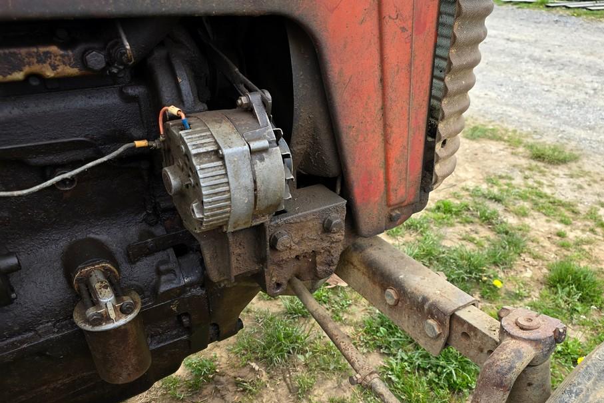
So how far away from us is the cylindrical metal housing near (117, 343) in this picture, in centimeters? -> Roughly 93.1 cm from the viewpoint.
